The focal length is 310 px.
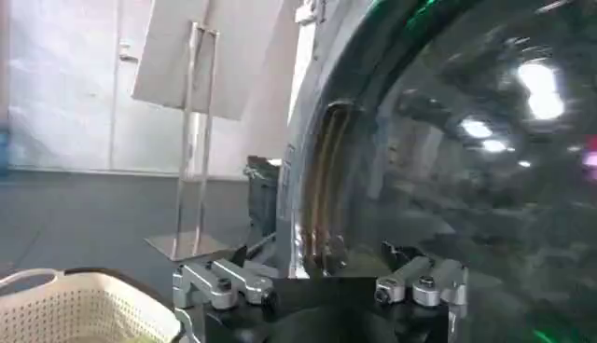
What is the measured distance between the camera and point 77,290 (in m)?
0.60

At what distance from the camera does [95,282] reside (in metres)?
0.62

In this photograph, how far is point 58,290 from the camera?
58.4 centimetres

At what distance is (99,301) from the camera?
0.63 metres

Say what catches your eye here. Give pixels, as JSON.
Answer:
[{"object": "chrome ring", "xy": [322, 187]}]
